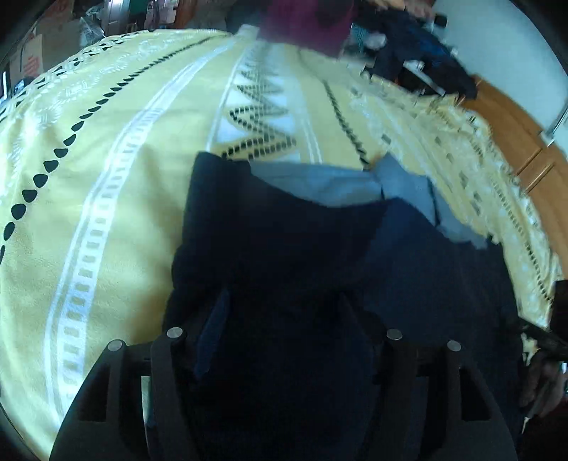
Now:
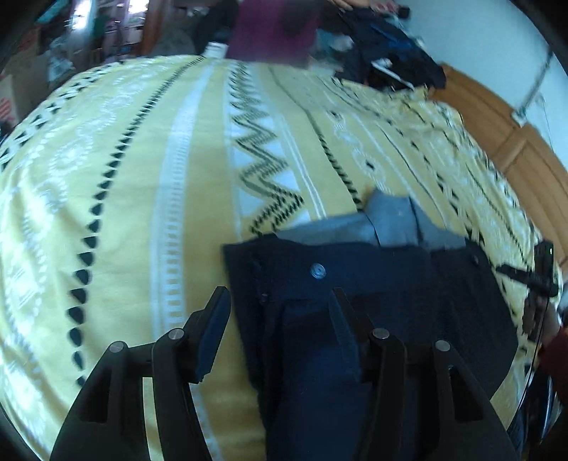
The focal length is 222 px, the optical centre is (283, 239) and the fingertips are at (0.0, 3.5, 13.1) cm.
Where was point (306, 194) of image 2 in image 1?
[302, 138]
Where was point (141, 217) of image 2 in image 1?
[110, 132]
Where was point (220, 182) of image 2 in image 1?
[204, 112]
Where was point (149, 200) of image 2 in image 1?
[125, 119]
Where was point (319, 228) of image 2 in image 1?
[309, 171]
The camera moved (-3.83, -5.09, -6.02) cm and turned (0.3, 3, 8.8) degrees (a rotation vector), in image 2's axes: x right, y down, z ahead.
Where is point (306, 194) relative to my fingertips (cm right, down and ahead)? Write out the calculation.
Same point in image 1: (302, 138)
Lens distortion: too large to triangulate
Depth: about 27.9 cm
Right of the camera: about 3.0 cm
Down from the camera: about -5.8 cm
Offset = (right, down, depth) - fingertips = (3.0, -5.8, 27.9) - (0.0, 3.5, 13.1) = (3.0, -9.3, 14.8) cm
Would closing now pinch that exact spot? no
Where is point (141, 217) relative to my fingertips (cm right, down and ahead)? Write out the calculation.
Same point in image 1: (110, 132)
Lens distortion: too large to triangulate
Depth: about 20.1 cm
Right of the camera: about -15.3 cm
Down from the camera: about -2.3 cm
Offset = (right, down, depth) - fingertips = (-15.3, -2.3, 20.1) - (0.0, 3.5, 13.1) = (-15.3, -5.8, 7.0) cm
Would closing now pinch that exact spot? no
